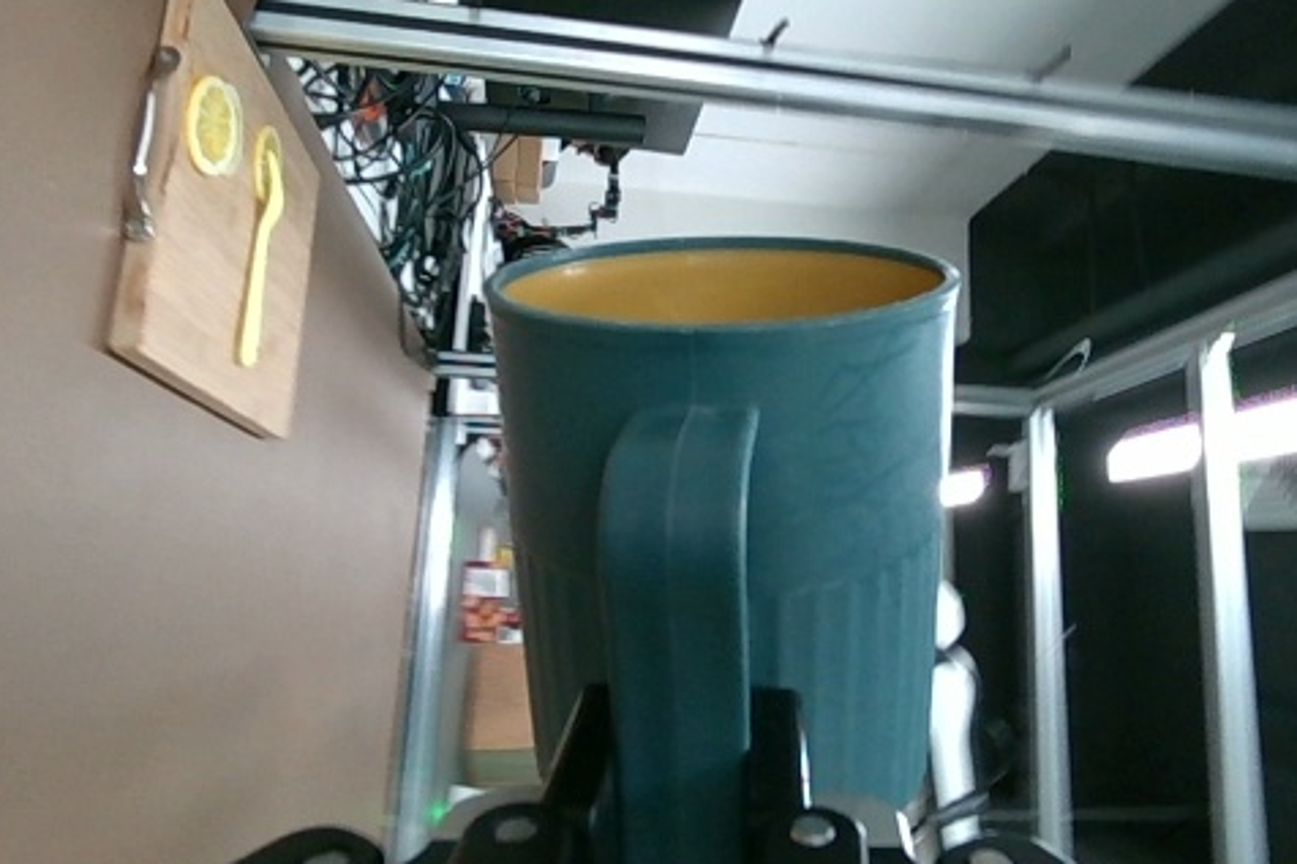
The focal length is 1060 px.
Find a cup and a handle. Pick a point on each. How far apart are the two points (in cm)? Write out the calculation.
Cup: pixel (726, 404), depth ≈ 13.0 cm
Handle: pixel (677, 464), depth ≈ 12.4 cm
Difference in the image plane ≈ 0.9 cm
Depth difference = 13.0 - 12.4 = 0.6 cm
Distance = √(difference in the image plane² + depth difference²) = √(0.9² + 0.6²) = 1.1 cm
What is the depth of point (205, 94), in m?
0.634
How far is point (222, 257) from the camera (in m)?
0.692
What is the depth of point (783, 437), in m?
0.132
